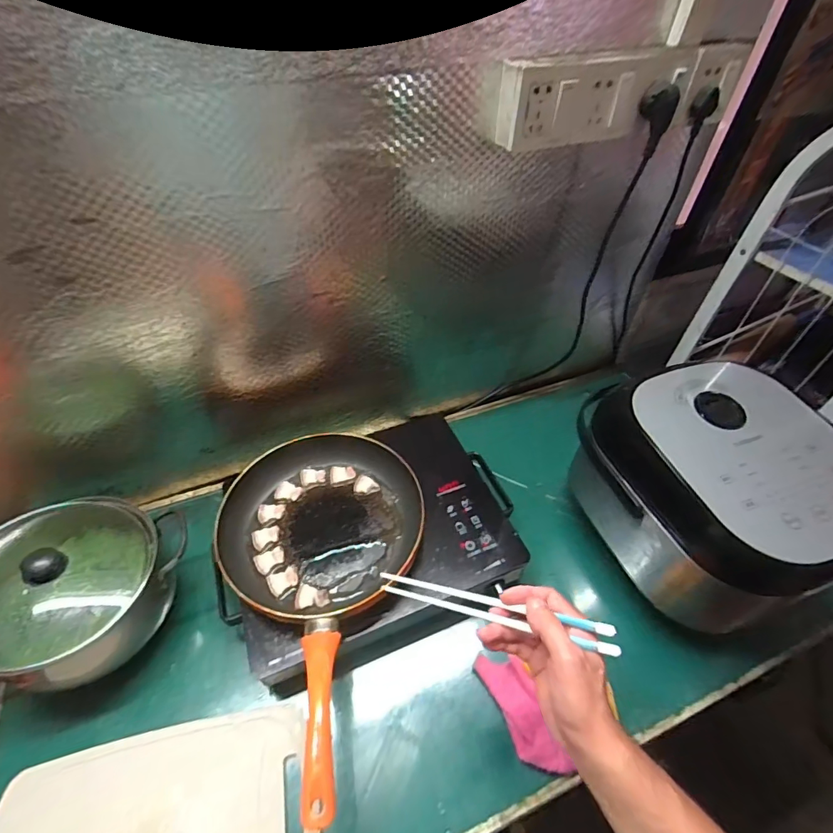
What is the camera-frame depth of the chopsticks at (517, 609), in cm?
43.9
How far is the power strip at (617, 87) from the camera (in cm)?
58.5
